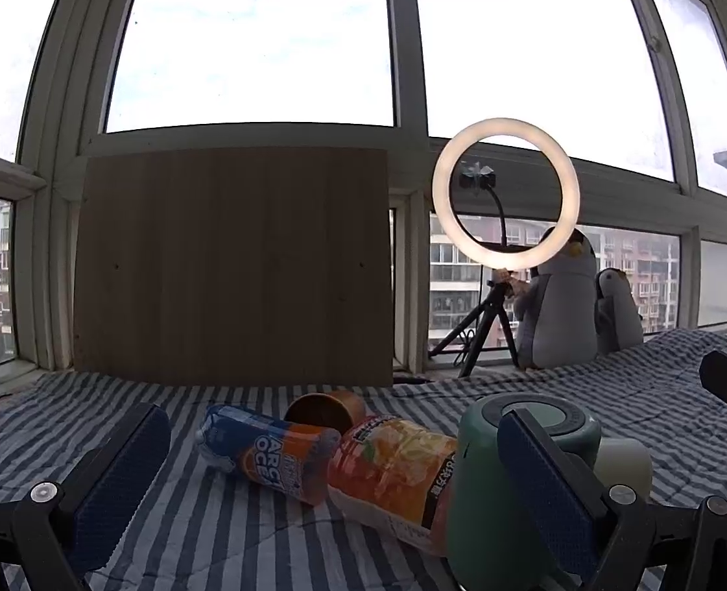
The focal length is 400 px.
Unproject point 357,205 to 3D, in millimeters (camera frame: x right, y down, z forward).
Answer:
(-10, -147, 646)

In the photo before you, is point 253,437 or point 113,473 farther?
point 253,437

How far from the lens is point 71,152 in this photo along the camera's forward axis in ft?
1.89

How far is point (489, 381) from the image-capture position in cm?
61.4

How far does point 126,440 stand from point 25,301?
73.8 centimetres

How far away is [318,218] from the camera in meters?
0.63

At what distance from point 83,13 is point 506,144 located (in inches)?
37.47

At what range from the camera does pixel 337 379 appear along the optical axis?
0.62 meters

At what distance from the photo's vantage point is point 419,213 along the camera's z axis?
0.72 meters

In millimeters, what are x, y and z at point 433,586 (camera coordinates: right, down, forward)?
(46, 175, 192)

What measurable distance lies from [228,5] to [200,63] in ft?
0.51

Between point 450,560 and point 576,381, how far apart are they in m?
0.51

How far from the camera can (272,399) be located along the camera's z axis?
52.9 centimetres

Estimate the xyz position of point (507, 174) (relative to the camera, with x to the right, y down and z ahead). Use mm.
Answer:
(282, -230, 713)

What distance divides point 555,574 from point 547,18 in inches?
45.15

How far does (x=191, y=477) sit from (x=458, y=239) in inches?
21.66

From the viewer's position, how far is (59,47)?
51.5 cm

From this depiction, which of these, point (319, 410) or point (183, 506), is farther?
point (319, 410)

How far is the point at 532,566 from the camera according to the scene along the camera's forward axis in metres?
0.16

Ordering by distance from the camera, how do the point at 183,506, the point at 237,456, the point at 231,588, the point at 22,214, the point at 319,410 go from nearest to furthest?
the point at 231,588
the point at 183,506
the point at 237,456
the point at 319,410
the point at 22,214

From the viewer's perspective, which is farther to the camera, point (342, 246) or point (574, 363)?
point (574, 363)

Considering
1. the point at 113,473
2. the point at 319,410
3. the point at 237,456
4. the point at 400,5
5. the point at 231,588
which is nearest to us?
the point at 113,473

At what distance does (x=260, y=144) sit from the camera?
2.144 feet
